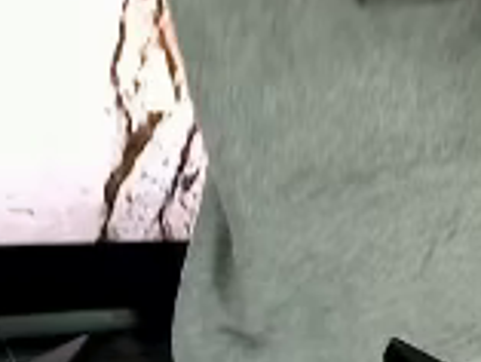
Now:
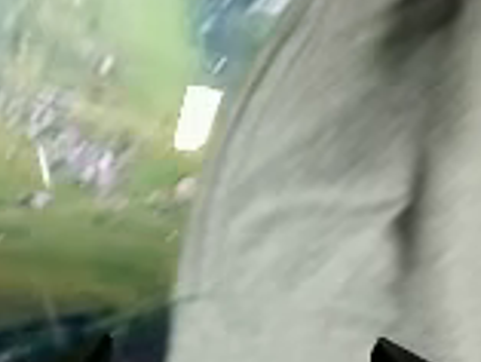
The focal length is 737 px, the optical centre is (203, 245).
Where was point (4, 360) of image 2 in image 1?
out of view
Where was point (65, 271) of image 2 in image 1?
out of view
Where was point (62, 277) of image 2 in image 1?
out of view
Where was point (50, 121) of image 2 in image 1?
out of view
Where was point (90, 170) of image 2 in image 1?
out of view
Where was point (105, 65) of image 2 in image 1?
out of view
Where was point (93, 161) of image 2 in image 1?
out of view
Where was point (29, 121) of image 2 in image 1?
out of view
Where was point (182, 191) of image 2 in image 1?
out of view
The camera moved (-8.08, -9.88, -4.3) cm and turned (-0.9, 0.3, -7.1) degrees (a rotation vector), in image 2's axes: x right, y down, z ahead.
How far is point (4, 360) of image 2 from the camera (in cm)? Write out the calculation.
Same point in image 1: out of view, so can't triangulate
Estimated depth: about 26.4 cm
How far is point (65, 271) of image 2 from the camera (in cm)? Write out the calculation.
Same point in image 1: out of view, so can't triangulate
Estimated depth: about 24.9 cm
